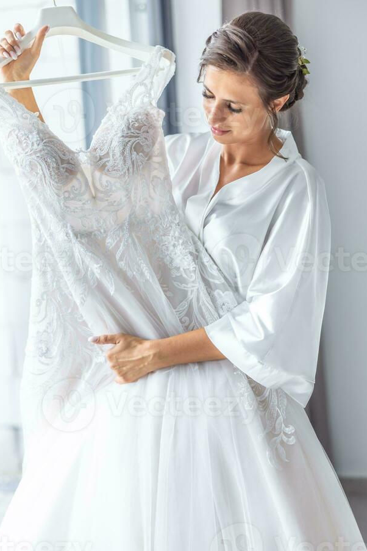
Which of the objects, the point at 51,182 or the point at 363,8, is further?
the point at 363,8

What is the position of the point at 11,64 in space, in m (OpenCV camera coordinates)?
(-0.36, -0.44, 1.13)

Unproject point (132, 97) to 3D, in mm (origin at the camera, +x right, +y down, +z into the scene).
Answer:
(-105, -367, 1124)

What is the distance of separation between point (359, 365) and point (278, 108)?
108 cm

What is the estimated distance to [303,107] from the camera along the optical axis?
5.95 ft

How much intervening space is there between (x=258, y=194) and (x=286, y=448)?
0.54 m

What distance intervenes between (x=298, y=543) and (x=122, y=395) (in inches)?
17.1

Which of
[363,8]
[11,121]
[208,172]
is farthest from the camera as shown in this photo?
[363,8]

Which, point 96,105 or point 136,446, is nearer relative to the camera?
point 136,446

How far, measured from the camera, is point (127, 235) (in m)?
1.12

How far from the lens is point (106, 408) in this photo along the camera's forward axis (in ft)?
3.63

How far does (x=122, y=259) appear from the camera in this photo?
1.12 meters

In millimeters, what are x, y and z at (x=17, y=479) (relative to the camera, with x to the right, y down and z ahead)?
(-540, 664, 1785)

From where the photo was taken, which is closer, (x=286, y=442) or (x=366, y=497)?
(x=286, y=442)

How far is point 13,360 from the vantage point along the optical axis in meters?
1.83

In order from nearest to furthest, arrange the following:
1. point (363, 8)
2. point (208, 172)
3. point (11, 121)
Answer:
point (11, 121) < point (208, 172) < point (363, 8)

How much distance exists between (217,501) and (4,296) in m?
1.08

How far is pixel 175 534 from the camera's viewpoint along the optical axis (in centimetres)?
98

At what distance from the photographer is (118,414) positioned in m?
1.09

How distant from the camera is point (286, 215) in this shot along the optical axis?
117 cm

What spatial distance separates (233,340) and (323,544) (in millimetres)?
431

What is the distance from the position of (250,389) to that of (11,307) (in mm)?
976

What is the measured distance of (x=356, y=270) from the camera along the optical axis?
192cm
